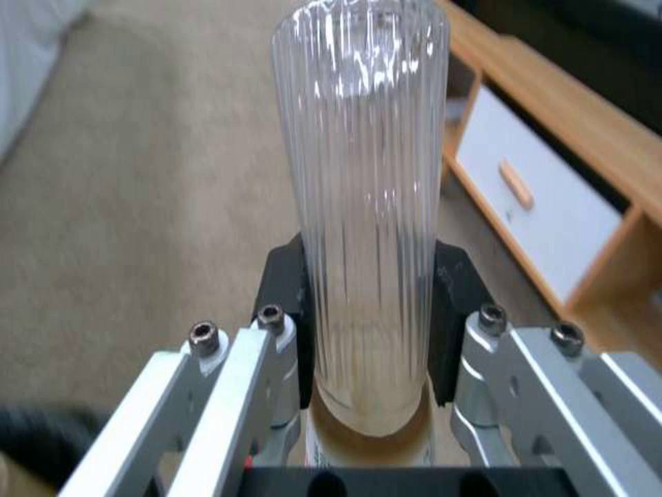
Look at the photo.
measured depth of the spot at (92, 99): 113.1 cm
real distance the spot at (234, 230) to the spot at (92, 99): 68.7 cm
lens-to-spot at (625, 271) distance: 71.1 cm
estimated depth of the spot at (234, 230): 91.6 cm
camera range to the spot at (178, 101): 123.8 cm
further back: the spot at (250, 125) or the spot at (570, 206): The spot at (250, 125)
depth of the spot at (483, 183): 95.2 cm
